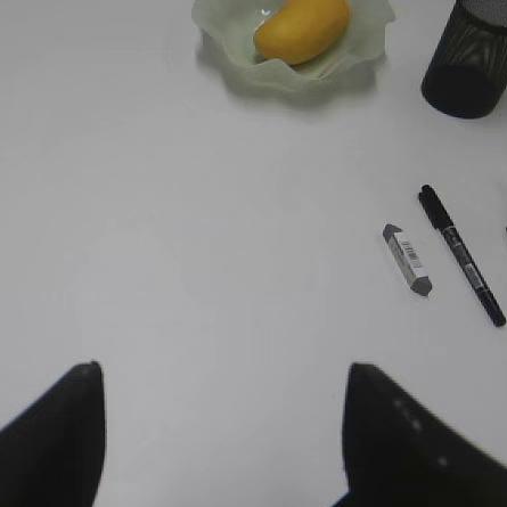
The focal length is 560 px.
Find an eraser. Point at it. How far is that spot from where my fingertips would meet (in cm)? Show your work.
Where the fingertips would meet: pixel (222, 418), depth ≈ 12.0 cm
Eraser: pixel (406, 258), depth ≈ 44.7 cm
Forward = object depth - fingertip depth = 44.7 - 12.0 = 32.7 cm
Right of the fingertips ≈ 15.3 cm
Down from the fingertips ≈ -3.2 cm
Distance = √(forward² + right² + down²) = √(32.7² + 15.3² + (-3.2)²) = 36.2 cm
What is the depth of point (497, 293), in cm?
44.9
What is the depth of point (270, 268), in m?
0.450
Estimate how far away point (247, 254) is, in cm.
45.7
